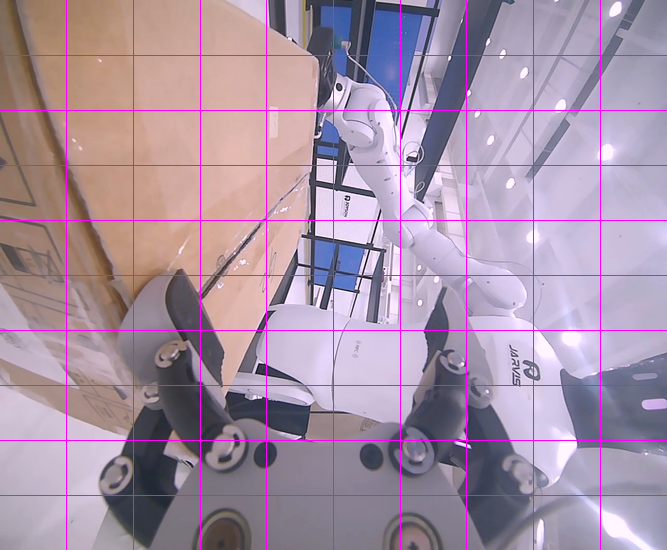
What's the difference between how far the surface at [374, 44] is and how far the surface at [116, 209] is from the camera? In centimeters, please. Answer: 214.5
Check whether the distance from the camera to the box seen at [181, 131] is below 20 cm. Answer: Yep.
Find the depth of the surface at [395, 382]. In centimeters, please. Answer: 48.2
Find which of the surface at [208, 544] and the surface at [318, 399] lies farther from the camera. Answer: surface at [318, 399]
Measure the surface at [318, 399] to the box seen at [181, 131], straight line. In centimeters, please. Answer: 56.2
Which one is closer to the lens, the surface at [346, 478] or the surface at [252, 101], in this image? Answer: surface at [346, 478]
